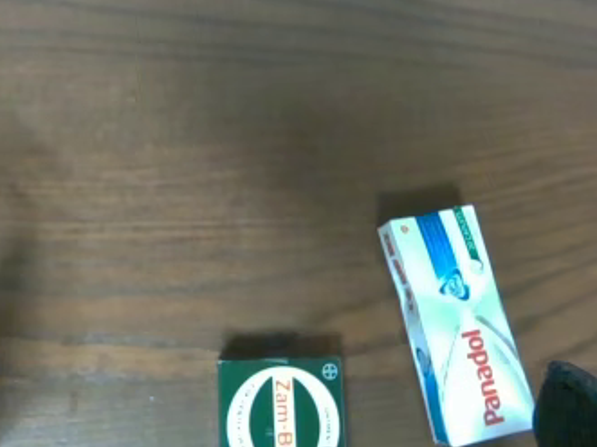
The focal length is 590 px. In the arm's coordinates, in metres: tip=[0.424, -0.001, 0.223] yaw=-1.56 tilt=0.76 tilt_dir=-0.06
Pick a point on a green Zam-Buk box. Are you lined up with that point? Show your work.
Green Zam-Buk box: at (280, 393)
Where the gripper would land if lowered vertically: (214, 396)
Error right in the image ≈ 0.032 m
Error up in the image ≈ 0.002 m
Image right, in the arm's axes = (cos(yaw), sin(yaw)) = (cos(-1.56), sin(-1.56)) = (0.011, -1.000)
Image up, in the arm's axes = (-sin(yaw), cos(yaw)) = (1.000, 0.011)
Move = error right * image right + error up * image up = 0.032 * (0.011, -1.000) + 0.002 * (1.000, 0.011) = (0.002, -0.032) m
New position = tip + move = (0.424, -0.001) + (0.002, -0.032) = (0.426, -0.033) m
Length of the move = sqrt(0.002^2 + (-0.032)^2) = 0.032 m
Lined up (within 0.02 m)? 0.032 >= 0.02, so no
